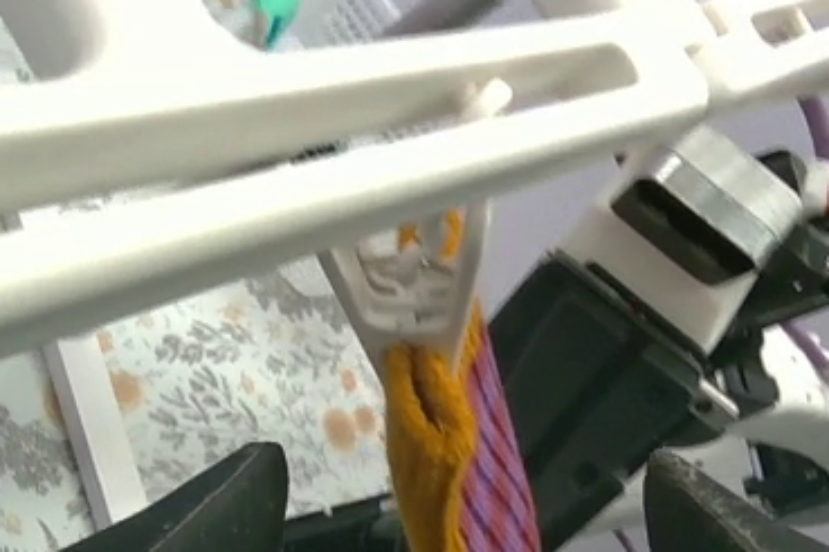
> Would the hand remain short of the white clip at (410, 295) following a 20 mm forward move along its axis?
yep
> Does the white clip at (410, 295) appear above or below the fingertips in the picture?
above
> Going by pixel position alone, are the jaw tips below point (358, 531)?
nope
